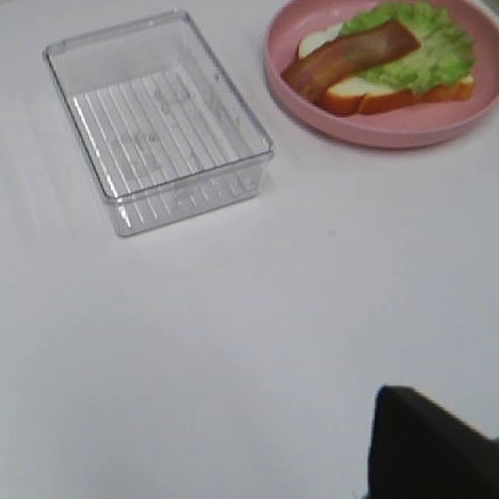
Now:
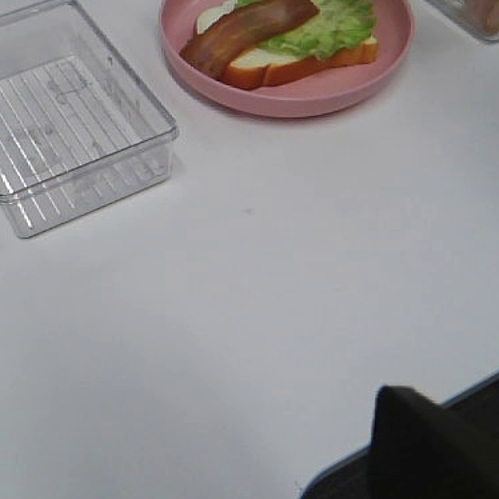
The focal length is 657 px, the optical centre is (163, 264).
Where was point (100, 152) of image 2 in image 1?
[198, 164]
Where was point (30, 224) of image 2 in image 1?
[129, 224]
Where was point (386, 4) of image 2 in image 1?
[487, 44]
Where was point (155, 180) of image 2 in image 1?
[246, 195]
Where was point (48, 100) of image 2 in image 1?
[153, 108]
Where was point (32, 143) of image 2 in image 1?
[136, 148]
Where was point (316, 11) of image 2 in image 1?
[417, 45]
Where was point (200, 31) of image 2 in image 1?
[303, 55]
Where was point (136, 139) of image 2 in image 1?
[233, 156]
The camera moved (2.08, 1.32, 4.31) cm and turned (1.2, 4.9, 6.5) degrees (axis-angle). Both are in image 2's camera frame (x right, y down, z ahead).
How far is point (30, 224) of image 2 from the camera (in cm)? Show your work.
In image 1: (129, 224)
Lens distortion: small
Corrected for the turn = (129, 224) rotated by (-1.2, -4.9, -6.5) degrees = (69, 245)
Disparity in x = 69 − 30 = 39 px
Pixels from centre = 69 − 163 = -94 px
Depth = (focal length × move right − pixels from centre × move ahead) ÷ disparity = (657 × 2.08 − (-94) × 4.31) ÷ 39 = (1366.56 − (-405.14)) ÷ 39 = 1771.7 ÷ 39 = 45.4 cm
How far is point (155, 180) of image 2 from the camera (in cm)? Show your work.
In image 1: (246, 195)
Lens distortion: small
Corrected for the turn = (246, 195) rotated by (-1.2, -4.9, -6.5) degrees = (182, 204)
Disparity in x = 182 − 155 = 27 px
Pixels from centre = 182 − 163 = 19 px
Depth = (focal length × move right − pixels from centre × move ahead) ÷ disparity = (657 × 2.08 − 19 × 4.31) ÷ 27 = (1366.56 − 81.89) ÷ 27 = 1284.67 ÷ 27 = 47.6 cm
